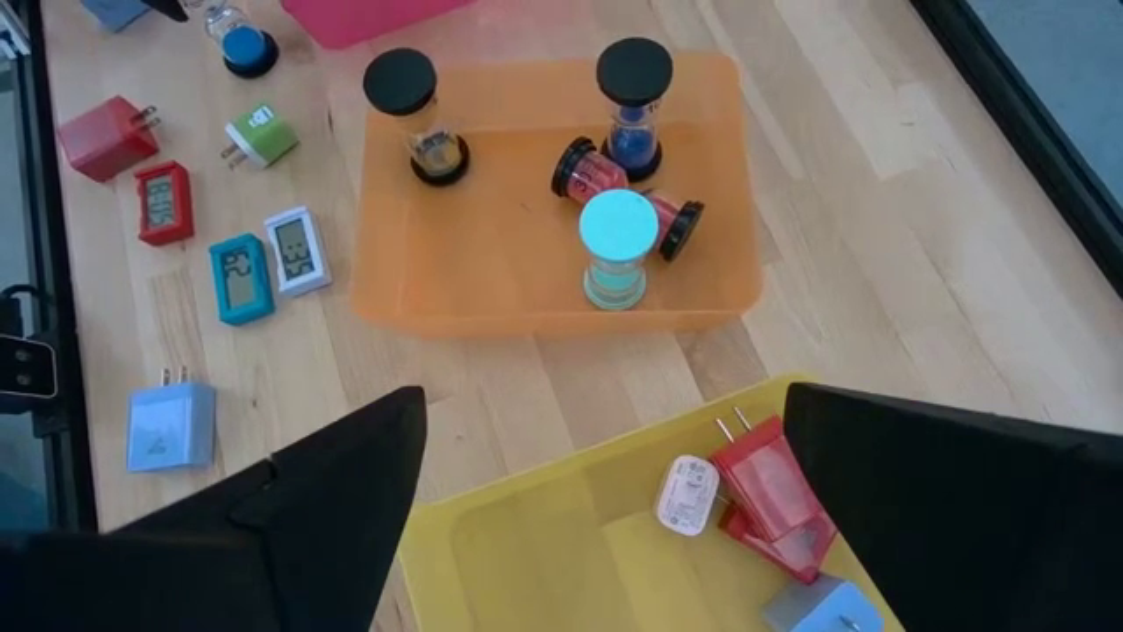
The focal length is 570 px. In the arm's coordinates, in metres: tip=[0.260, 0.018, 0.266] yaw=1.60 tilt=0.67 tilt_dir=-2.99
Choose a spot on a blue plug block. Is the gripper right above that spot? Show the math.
Blue plug block: pixel (169, 409)
Where the gripper would land: (616, 466)
Error right in the picture ≈ -0.300 m
Error up in the picture ≈ 0.036 m
Picture right, in the arm's axes = (cos(yaw), sin(yaw)) = (cos(1.60), sin(1.60)) = (-0.029, 1.000)
Picture up, in the arm's axes = (-sin(yaw), cos(yaw)) = (-1.000, -0.029)
Move = error right * picture right + error up * picture up = -0.300 * (-0.029, 1.000) + 0.036 * (-1.000, -0.029) = (-0.027, -0.301) m
Goal = tip + move = (0.260, 0.018) + (-0.027, -0.301) = (0.233, -0.283) m
Distance to move = sqrt((-0.027)^2 + (-0.301)^2) = 0.302 m
Lined up (within 0.02 m)? 0.302 >= 0.02, so no
